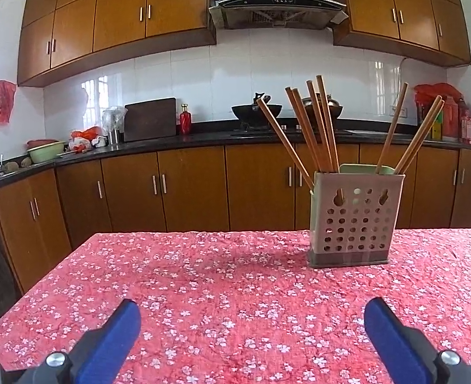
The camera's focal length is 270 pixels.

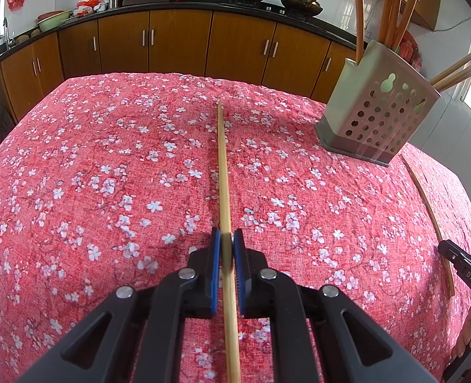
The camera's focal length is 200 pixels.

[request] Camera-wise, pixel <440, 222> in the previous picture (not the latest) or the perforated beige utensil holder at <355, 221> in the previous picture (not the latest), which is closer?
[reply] The perforated beige utensil holder at <355, 221> in the previous picture (not the latest).
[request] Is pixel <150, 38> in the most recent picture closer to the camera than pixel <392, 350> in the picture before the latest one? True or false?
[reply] False.
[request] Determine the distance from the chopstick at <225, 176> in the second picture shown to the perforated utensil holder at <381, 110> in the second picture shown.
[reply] 0.6 ft.
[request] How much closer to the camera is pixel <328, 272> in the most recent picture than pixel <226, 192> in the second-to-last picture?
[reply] 4.7 ft.
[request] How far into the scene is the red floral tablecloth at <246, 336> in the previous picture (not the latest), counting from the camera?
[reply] 0.9 ft.
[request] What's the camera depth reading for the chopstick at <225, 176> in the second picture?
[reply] 0.5 ft.
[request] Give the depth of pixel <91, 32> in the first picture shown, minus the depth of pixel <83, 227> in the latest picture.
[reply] 4.7 ft.
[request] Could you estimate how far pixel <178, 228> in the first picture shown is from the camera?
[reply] 5.4 ft.
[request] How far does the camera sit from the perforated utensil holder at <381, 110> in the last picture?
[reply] 0.6 ft.
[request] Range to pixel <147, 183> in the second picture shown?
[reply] 0.5 ft.
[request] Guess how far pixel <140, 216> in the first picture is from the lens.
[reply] 5.3 ft.
